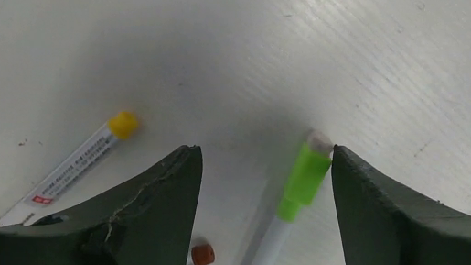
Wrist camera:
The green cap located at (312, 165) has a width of 13 mm.
